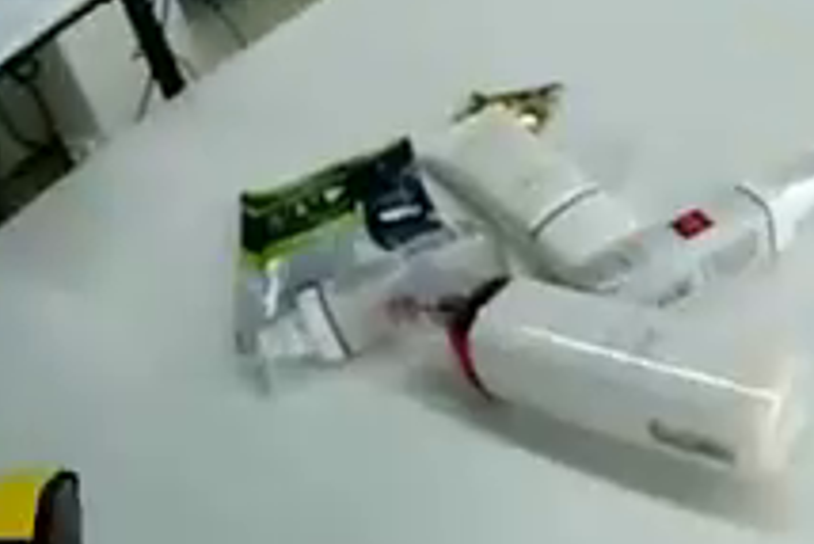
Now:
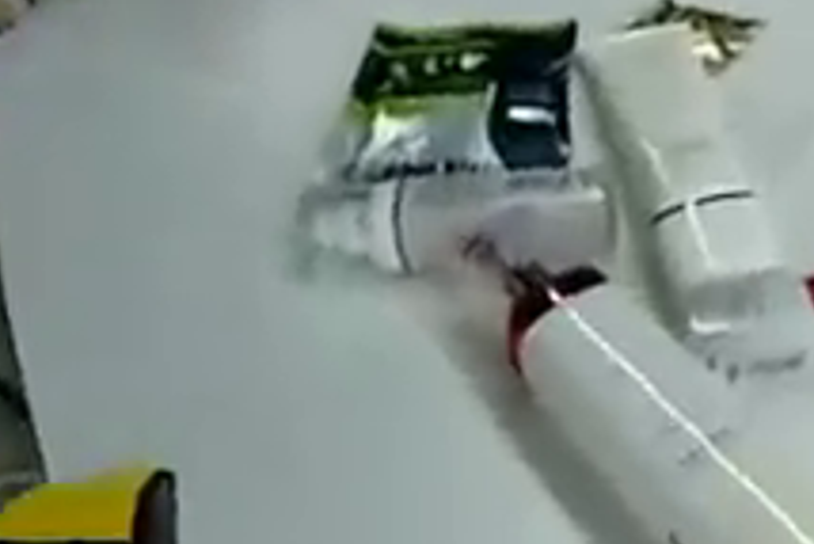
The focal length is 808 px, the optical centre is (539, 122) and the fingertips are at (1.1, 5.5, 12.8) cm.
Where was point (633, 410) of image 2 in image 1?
[576, 350]
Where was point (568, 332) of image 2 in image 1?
[502, 320]
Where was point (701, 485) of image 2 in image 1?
[653, 381]
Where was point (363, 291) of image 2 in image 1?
[319, 379]
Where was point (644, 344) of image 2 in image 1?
[564, 309]
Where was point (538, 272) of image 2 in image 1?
[457, 299]
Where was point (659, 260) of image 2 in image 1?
[547, 264]
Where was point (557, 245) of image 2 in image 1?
[463, 276]
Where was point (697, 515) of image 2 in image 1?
[659, 397]
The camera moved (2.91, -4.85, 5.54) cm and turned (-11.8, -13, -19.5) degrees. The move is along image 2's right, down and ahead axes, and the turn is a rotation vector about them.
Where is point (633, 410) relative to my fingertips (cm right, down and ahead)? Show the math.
Match in image 1: (576, 350)
Lens distortion: small
Corrected for the turn = (576, 350) rotated by (11.8, 13, 19.5) degrees = (706, 214)
Parallax in y = 214 - 410 = -196 px
Pixels from centre = 214 - 122 = 92 px
Depth = (focal length * move down - pixels from centre * move ahead) / parallax = (808 * (-4.85) - 92 * 5.54) / (-196) = (-3918.8 - 509.68) / (-196) = -4428.48 / (-196) = 22.6 cm
Right of the camera ~ 2.8 cm
Down from the camera ~ 8.5 cm
From the fingertips = (right, down, depth) - fingertips = (2.8, 8.5, 22.6) - (1.1, 5.5, 12.8) = (1.7, 3.0, 9.8) cm
Between the fingers? no
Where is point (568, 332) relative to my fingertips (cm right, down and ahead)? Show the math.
Match in image 1: (502, 320)
Lens distortion: small
Corrected for the turn = (502, 320) rotated by (11.8, 13, 19.5) degrees = (647, 161)
Parallax in y = 161 - 332 = -171 px
Pixels from centre = 161 - 122 = 39 px
Depth = (focal length * move down - pixels from centre * move ahead) / parallax = (808 * (-4.85) - 39 * 5.54) / (-171) = (-3918.8 - 216.06) / (-171) = -4134.86 / (-171) = 24.2 cm
Right of the camera ~ 0.9 cm
Down from the camera ~ 6.5 cm
From the fingertips = (right, down, depth) - fingertips = (0.9, 6.5, 24.2) - (1.1, 5.5, 12.8) = (-0.2, 1.0, 11.4) cm
Between the fingers? no
